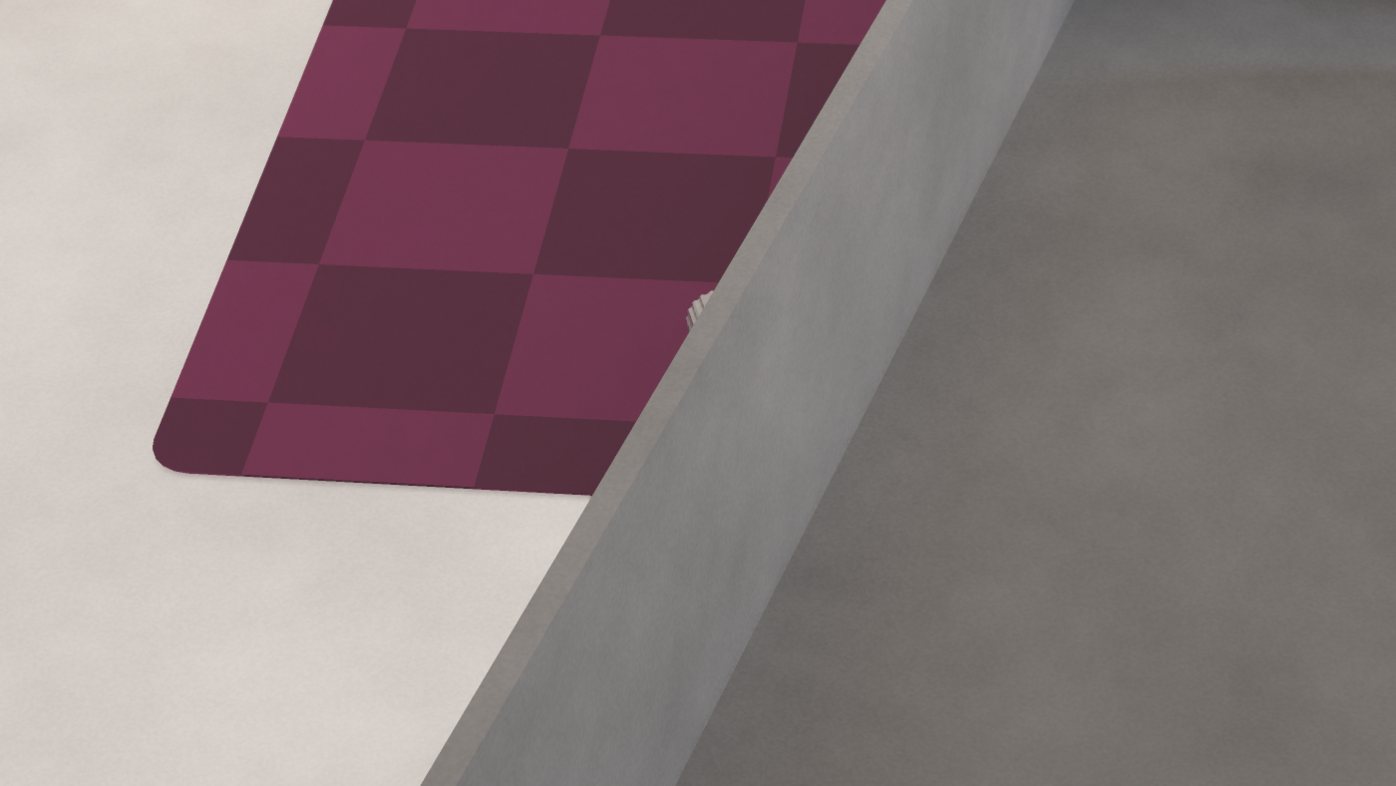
Any idea how far the surface at column 875, row 150 is from the surface at column 616, row 422, in centimeters? Return JSON. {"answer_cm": 7.5}
Which one is closer up, the surface at column 167, row 318 or the surface at column 1072, row 767? Return JSON. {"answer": "surface at column 1072, row 767"}
Estimate how far from the lens the surface at column 875, row 150 is. Use centimeters. Return JSON. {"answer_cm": 54.0}
i need the depth for the surface at column 919, row 459
Use centimeters. Return JSON. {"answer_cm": 55.9}
What's the distance to the surface at column 949, row 470 from the camera position, in centimeters? Return JSON. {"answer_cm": 55.6}
